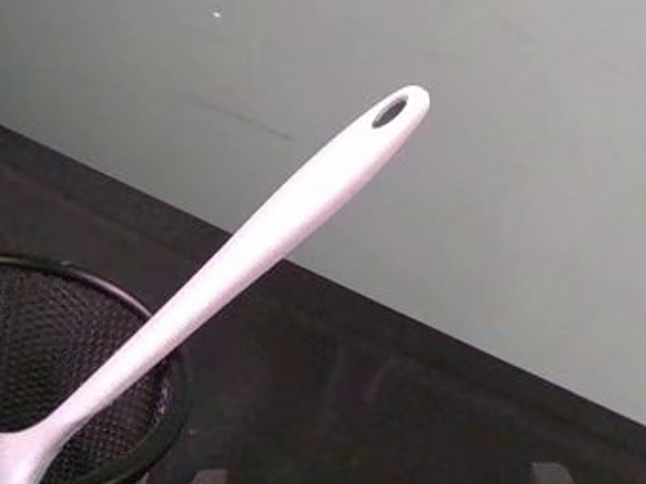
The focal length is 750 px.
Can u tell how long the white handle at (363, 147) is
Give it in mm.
128 mm or so.
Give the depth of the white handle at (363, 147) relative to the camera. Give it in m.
Roughly 0.182 m from the viewpoint.
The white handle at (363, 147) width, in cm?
It measures about 1.2 cm.
